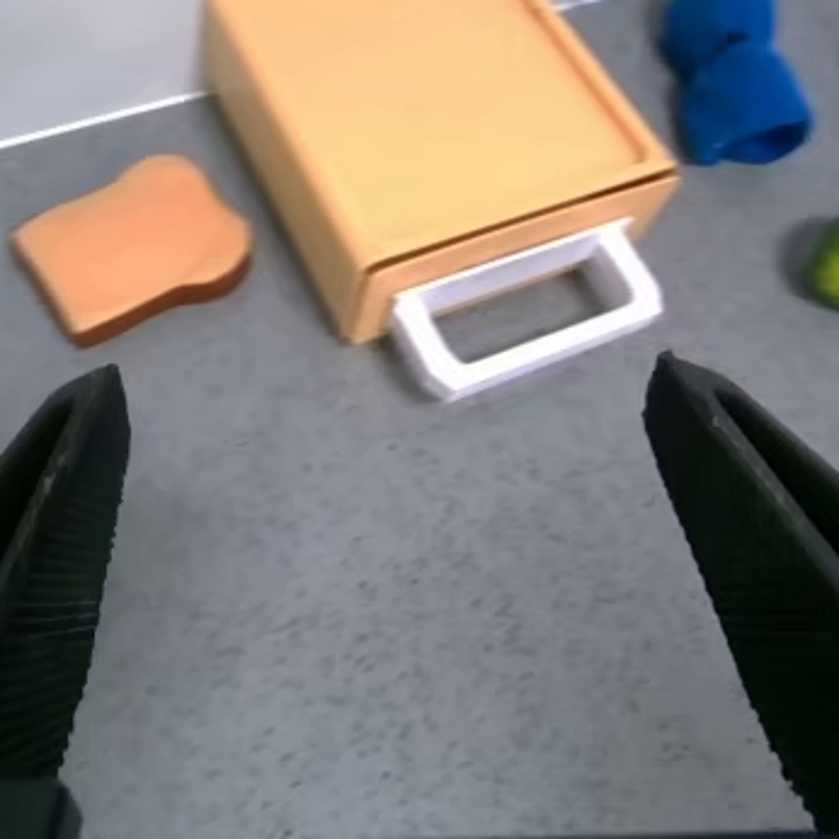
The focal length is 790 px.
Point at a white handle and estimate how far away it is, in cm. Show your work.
Position in the image: (595, 250)
Endpoints: (508, 258), (543, 364)
Apparent size = √((543 - 508)² + (364 - 258)²) = 112 px
Actual size ≈ 6.2 cm
Depth = focal length · actual size / apparent size = 790 · 6.2 / 112 = 43.7 cm
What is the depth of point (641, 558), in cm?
41.1
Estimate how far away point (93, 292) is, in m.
0.417
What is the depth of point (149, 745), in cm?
34.8
